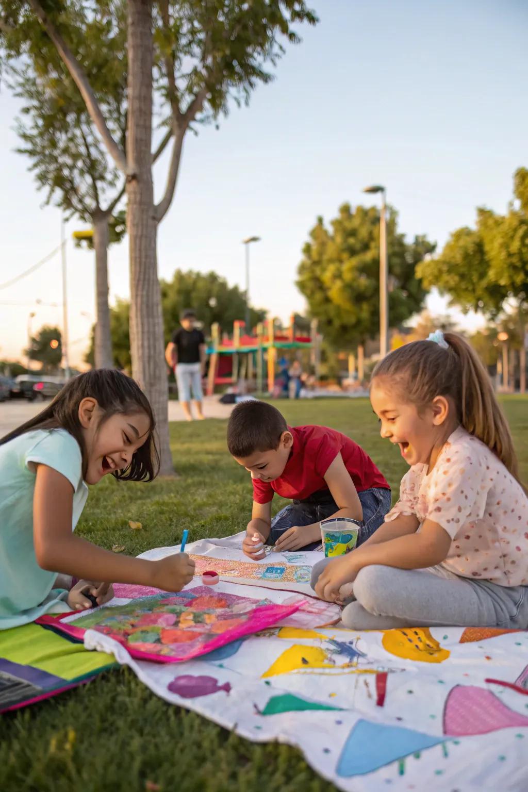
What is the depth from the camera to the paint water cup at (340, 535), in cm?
277.9
